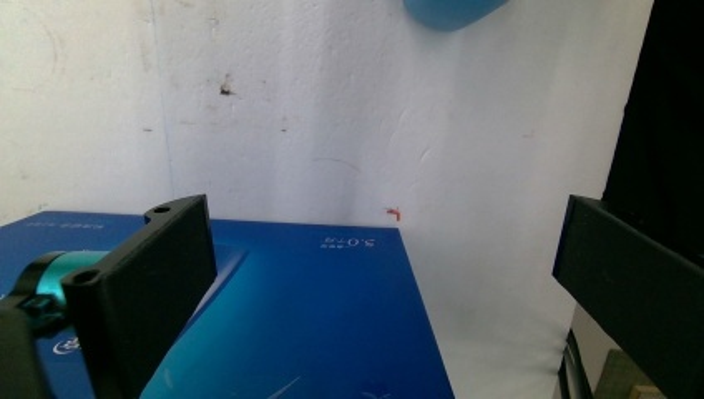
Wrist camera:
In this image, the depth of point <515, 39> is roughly 21.9 centimeters.
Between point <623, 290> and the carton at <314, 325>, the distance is 10.5 centimeters.
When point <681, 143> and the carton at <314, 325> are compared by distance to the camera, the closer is the carton at <314, 325>.
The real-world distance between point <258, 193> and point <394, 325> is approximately 13.6 centimeters.
